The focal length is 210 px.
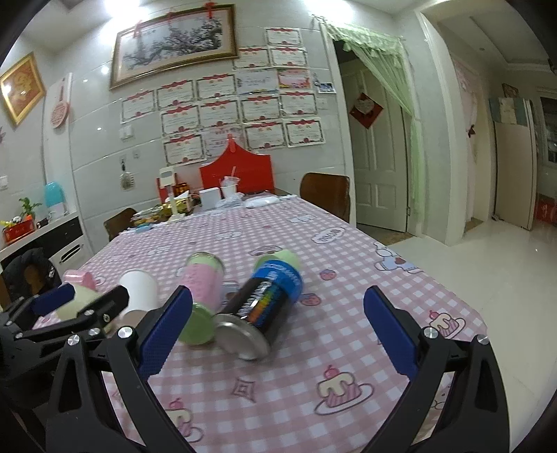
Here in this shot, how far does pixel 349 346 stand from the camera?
0.193m

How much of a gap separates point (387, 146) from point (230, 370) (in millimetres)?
2345

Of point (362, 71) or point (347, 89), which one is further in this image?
point (347, 89)

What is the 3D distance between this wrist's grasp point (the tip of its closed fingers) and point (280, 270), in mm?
119

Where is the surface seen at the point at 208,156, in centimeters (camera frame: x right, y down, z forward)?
(-44.7, -46.0, 129.4)

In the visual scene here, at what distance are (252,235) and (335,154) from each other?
1.195 metres

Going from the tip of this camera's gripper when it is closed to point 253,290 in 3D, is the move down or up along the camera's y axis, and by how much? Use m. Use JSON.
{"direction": "down", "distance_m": 0.027}

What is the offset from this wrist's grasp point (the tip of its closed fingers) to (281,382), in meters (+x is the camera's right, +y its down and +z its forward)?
(0.002, 0.110, 0.036)

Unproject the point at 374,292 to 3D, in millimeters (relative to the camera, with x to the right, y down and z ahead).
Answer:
(49, 33, 97)

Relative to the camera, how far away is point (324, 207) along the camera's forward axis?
90.5 centimetres

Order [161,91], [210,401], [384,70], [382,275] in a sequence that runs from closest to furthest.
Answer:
[210,401] → [382,275] → [161,91] → [384,70]

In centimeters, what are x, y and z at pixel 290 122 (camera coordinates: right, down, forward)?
(8.8, -72.0, 135.1)

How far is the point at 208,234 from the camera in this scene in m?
0.622

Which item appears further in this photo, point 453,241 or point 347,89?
point 347,89

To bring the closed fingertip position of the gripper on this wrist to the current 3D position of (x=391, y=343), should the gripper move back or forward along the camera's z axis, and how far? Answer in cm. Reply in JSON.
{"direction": "back", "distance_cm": 5.5}

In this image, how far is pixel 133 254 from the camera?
0.537 meters

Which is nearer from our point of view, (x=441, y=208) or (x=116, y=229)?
(x=116, y=229)

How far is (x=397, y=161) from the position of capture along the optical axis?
6.257 ft

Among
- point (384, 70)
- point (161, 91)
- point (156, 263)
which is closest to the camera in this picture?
point (156, 263)

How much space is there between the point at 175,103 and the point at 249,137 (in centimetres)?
57.2

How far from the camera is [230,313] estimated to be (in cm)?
18.0

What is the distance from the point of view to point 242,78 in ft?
3.884

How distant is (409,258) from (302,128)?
4.589ft

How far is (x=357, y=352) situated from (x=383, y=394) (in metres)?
0.060

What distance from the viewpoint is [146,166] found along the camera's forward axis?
3.943 ft

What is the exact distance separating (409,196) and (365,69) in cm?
146.4

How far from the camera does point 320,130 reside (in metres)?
1.415
